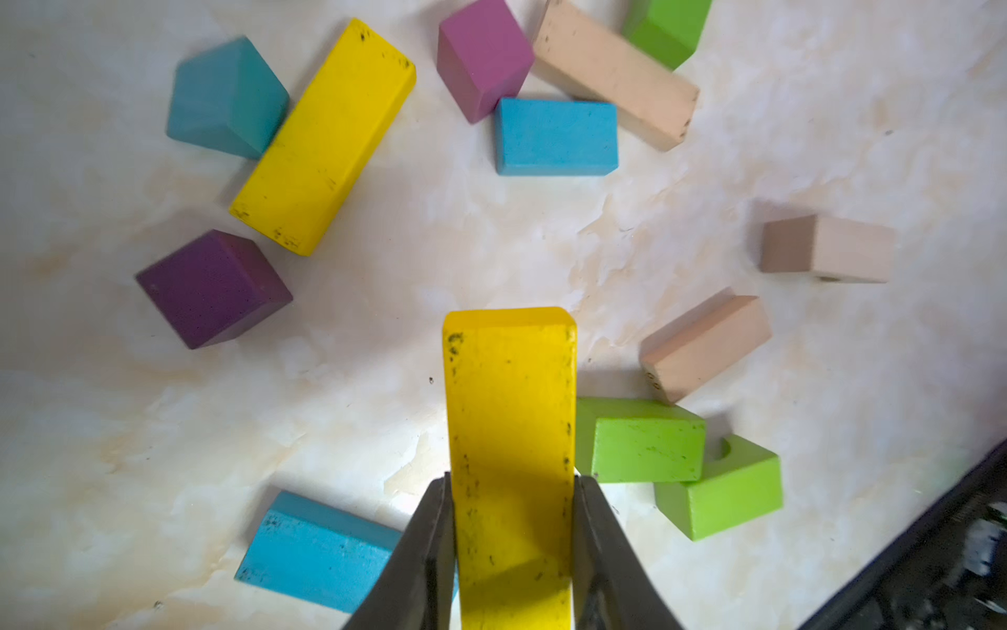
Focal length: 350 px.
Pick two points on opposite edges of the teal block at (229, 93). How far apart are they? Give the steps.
Actual size ≈ 4.3 cm
Endpoints: (175, 79), (286, 108)
Size in the image = √((286 − 175)² + (108 − 79)²) = 115 px
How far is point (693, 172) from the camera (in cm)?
20.3
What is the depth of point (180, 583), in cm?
14.9
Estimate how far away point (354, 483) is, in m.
0.165
